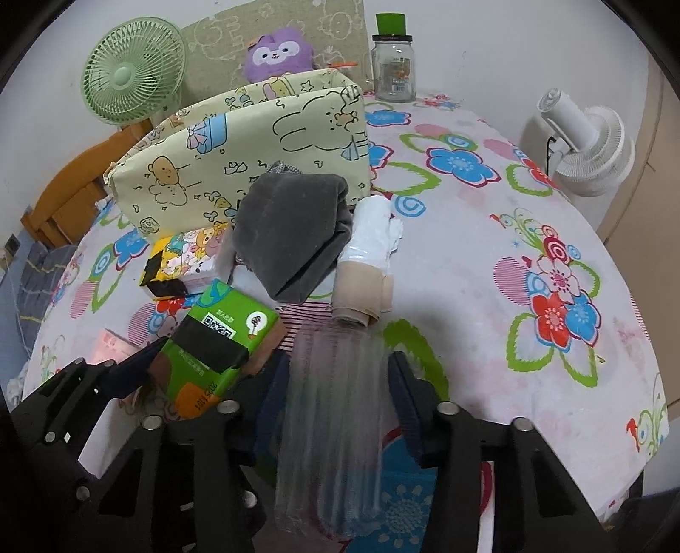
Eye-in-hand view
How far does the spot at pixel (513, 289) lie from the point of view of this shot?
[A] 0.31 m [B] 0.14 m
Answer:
B
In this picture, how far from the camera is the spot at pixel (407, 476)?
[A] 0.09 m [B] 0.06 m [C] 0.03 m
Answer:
A
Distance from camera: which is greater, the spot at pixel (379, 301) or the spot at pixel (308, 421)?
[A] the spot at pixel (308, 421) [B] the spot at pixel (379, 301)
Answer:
B
